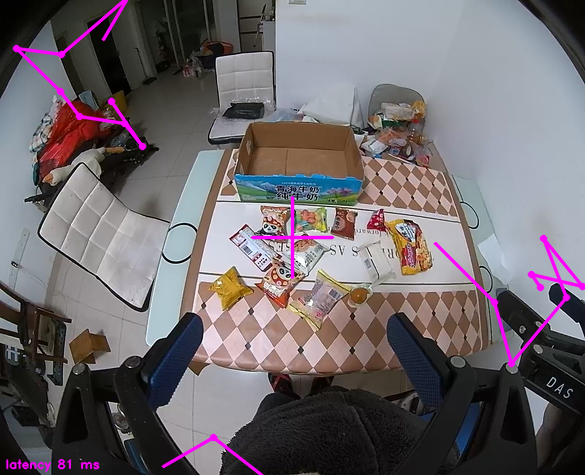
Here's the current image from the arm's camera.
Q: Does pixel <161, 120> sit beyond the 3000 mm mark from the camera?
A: no
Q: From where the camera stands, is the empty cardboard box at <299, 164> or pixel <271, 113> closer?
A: empty cardboard box at <299, 164>
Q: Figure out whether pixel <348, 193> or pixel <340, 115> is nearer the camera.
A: pixel <348, 193>
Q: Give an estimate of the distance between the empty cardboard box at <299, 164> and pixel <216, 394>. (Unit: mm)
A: 1089
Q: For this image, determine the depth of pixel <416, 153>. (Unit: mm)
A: 963
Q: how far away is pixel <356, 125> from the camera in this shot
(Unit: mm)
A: 1046
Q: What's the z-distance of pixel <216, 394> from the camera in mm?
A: 900
